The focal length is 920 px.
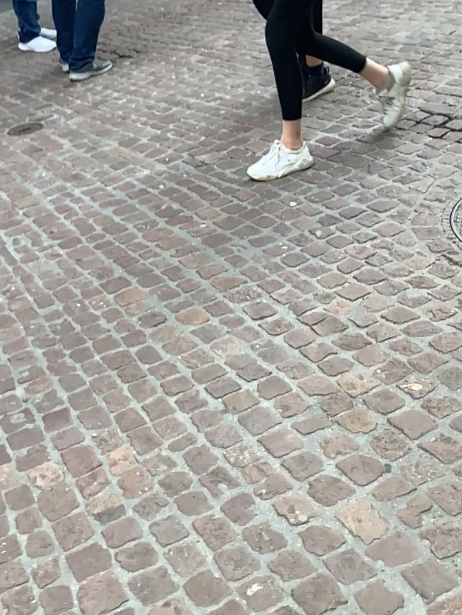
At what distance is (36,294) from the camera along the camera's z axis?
3077 millimetres

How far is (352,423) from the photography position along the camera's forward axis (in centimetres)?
230

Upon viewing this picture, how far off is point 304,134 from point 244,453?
210 cm

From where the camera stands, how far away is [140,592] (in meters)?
1.90

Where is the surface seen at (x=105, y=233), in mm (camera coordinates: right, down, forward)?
(-468, -276, 3430)

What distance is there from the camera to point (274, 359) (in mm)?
2589

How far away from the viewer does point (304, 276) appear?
2981 mm

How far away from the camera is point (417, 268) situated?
295 centimetres

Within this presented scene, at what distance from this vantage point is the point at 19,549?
205 cm

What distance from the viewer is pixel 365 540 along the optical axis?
1.96 metres

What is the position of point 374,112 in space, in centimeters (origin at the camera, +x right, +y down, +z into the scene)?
(64, -88, 414)

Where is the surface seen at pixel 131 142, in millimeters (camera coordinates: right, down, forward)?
(-460, -764, 4245)

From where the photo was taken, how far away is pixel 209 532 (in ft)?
6.67

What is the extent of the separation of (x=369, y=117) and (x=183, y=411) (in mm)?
2153
